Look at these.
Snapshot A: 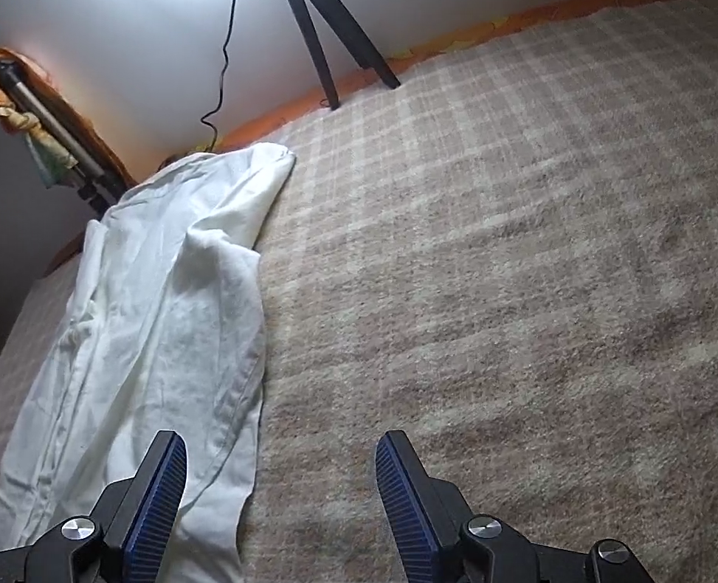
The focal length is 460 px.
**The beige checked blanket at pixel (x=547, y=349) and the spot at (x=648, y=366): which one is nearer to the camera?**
The spot at (x=648, y=366).

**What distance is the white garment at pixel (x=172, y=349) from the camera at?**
Around 11.6 in.

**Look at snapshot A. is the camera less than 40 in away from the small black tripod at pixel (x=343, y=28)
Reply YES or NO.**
YES

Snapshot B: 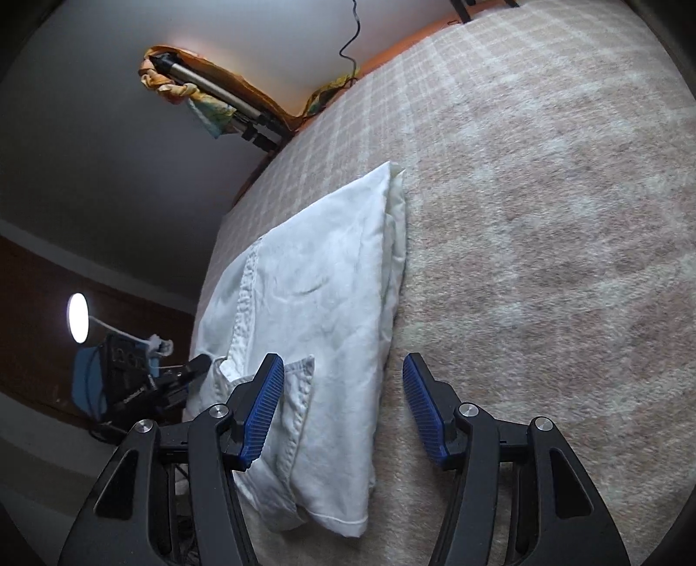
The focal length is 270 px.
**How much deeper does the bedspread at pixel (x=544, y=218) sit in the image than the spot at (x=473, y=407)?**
Looks like 0.8 in.

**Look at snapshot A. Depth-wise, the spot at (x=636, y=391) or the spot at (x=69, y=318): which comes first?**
The spot at (x=636, y=391) is closer.

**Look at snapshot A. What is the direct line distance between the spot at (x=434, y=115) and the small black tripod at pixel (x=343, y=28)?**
Somewhere around 5.7 in.

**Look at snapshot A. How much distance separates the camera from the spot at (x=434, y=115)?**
14.4 in.

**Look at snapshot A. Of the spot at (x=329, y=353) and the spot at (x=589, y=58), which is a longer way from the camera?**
The spot at (x=589, y=58).

